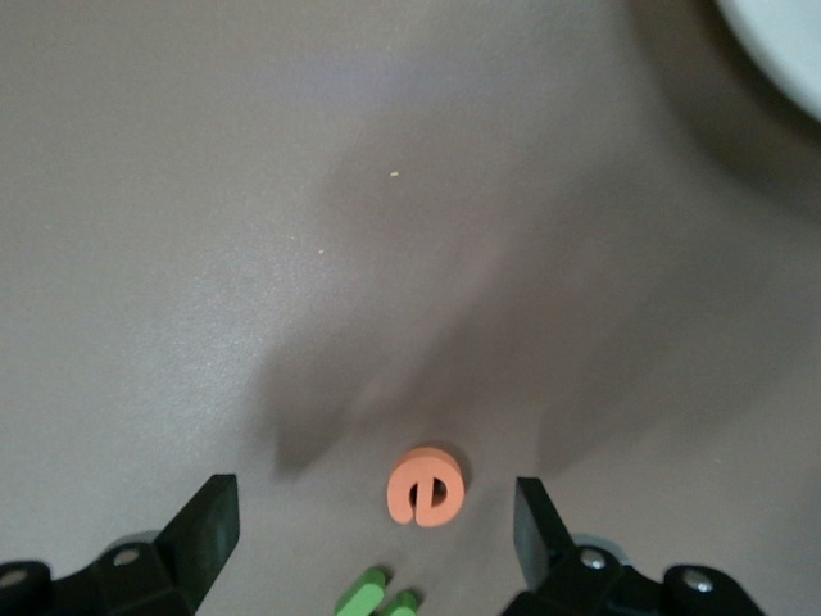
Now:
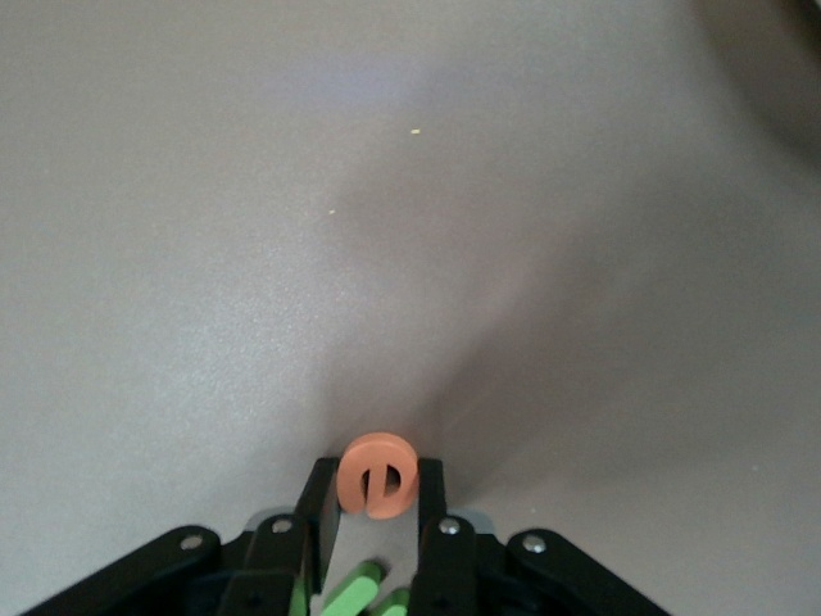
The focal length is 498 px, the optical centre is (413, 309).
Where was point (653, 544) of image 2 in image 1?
[631, 534]
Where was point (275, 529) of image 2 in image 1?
on the gripper
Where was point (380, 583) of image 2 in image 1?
[385, 588]
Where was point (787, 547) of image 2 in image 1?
[748, 527]
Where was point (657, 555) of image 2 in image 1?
[635, 543]
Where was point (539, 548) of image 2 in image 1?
on the gripper
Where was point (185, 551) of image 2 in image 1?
on the gripper
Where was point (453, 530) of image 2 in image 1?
on the gripper
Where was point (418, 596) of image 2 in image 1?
on the gripper
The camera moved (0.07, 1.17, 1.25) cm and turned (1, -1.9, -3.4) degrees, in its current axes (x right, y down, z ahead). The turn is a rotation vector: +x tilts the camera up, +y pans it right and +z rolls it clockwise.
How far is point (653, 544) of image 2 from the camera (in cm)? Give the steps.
Match in image 1: (631, 534)
Lens distortion: small
With the camera's turn undone = (631, 534) rotated by (-1, 1.9, 3.4) degrees = (638, 561)
Parallax in y = 561 − 544 = 17 px
Pixels from centre = 561 − 309 = 252 px
Depth = (focal length × move down − pixels from centre × move ahead) ÷ parallax = (498 × 1.17 − 252 × 1.25) ÷ 17 = (582.66 − 315) ÷ 17 = 267.66 ÷ 17 = 15.7 cm
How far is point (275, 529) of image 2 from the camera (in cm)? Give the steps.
Match in image 1: it moves with the camera, so can't triangulate
Depth by eye ≈ 11.6 cm
